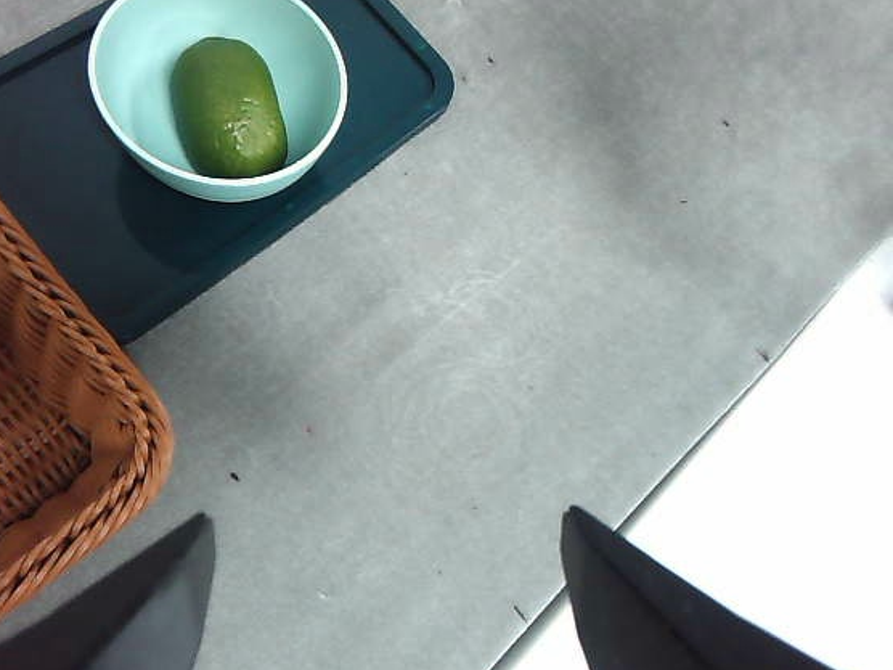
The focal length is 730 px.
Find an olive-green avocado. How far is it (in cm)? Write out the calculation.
Location: (230, 126)
Edges: (177, 122), (275, 95)
Apparent span = √((275 − 177)² + (122 − 95)²) = 102 px
True span ≈ 5.2 cm
Distance = focal length × true span / apparent span = 730 × 5.2 / 102 = 37.2 cm
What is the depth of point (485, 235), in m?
0.43
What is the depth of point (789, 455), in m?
0.43
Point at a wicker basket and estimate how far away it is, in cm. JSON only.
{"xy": [13, 455], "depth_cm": 33.3}
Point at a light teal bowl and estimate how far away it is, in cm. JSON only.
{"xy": [177, 8], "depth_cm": 37.3}
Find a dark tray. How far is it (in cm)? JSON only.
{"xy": [134, 243], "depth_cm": 38.0}
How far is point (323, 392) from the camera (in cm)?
38.2
